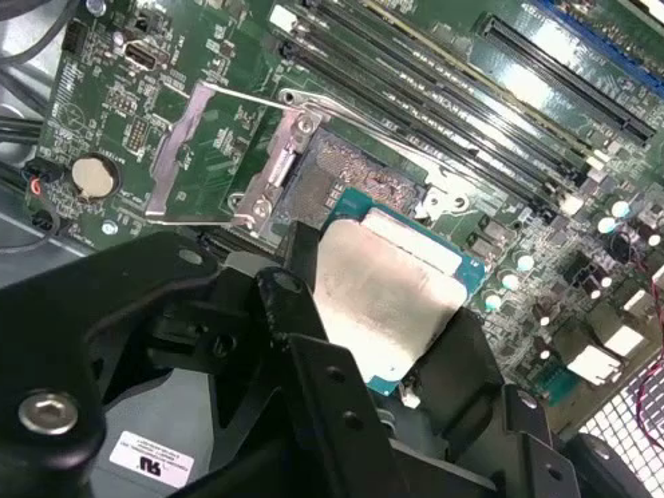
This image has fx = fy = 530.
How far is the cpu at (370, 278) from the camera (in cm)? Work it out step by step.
Real size ≈ 4.4 cm
Edge pixels: (320, 238), (438, 333)
Size in pixels = √((438 - 320)² + (333 - 238)²) = 151 px
Distance = focal length × real size / size in pixels = 530 × 4.4 / 151 = 15.4 cm
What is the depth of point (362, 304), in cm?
14.9
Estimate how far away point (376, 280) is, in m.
0.145
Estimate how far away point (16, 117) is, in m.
0.263
